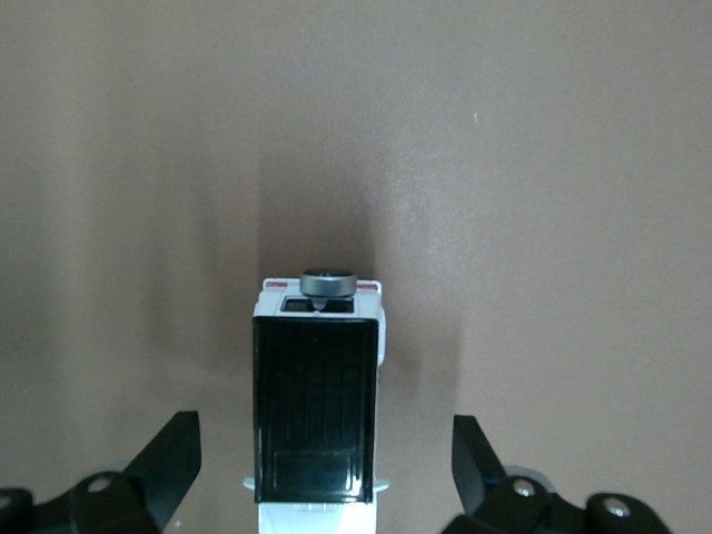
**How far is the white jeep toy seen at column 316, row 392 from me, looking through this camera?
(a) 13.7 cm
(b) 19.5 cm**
a

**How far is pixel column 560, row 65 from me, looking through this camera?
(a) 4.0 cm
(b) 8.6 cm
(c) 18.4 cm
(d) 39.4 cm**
c

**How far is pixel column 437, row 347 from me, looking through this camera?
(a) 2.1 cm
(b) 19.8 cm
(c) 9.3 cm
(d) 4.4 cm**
b

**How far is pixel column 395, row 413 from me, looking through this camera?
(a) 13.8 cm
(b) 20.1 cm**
b

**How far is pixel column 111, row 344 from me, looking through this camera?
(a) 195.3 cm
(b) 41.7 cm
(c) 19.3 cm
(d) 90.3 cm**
c

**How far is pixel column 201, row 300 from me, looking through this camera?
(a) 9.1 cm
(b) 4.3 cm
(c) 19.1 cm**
c

